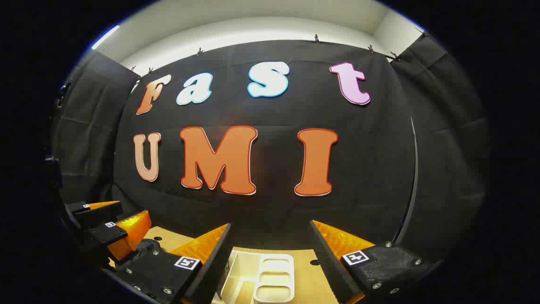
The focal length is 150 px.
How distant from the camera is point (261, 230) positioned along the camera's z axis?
609mm

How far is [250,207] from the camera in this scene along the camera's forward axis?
1.961 ft

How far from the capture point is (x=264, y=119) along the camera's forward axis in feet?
1.92

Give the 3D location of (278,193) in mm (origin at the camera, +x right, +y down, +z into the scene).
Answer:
(34, 190, 585)

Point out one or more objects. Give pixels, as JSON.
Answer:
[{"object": "wooden table", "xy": [307, 285]}]

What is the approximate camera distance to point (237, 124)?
0.59m

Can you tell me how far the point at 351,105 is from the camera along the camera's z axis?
0.57 metres

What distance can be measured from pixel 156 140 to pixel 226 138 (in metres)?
0.41

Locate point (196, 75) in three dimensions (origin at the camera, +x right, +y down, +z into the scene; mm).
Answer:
(-393, -480, 658)

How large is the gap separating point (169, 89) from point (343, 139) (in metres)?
0.94

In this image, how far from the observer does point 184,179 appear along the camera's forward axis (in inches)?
23.88

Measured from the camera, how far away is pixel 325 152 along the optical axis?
1.861 ft

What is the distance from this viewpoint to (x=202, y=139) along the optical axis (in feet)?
1.94

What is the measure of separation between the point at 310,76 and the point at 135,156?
1062 millimetres

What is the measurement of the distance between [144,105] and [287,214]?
1.07 m
